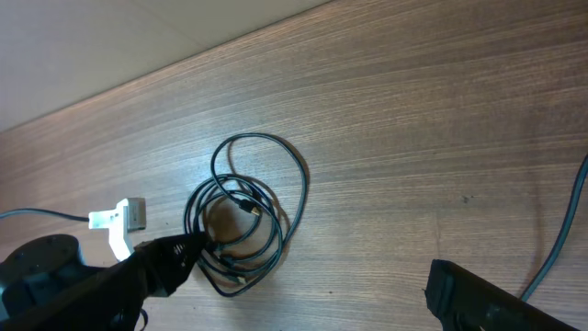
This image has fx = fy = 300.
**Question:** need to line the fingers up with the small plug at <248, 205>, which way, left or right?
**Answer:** left

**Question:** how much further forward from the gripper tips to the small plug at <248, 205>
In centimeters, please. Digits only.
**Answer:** 29.3

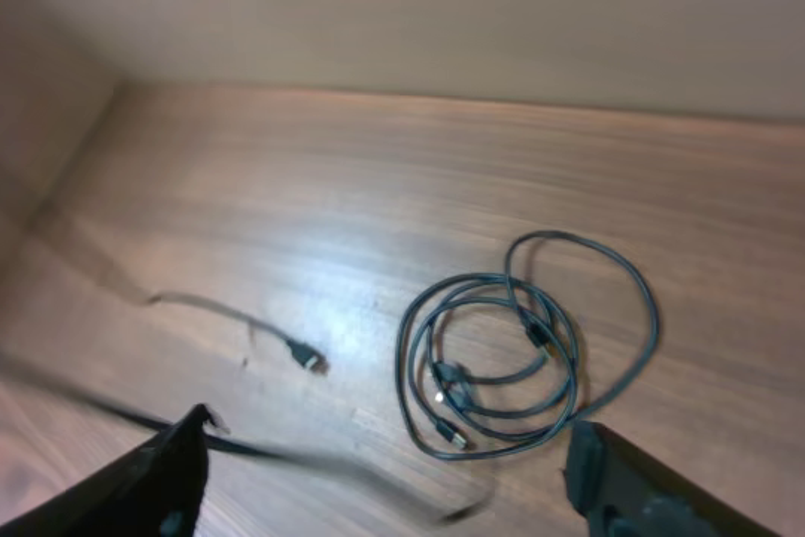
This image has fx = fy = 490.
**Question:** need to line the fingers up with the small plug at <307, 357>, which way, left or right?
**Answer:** left

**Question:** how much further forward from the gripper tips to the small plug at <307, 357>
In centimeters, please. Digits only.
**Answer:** 35.8

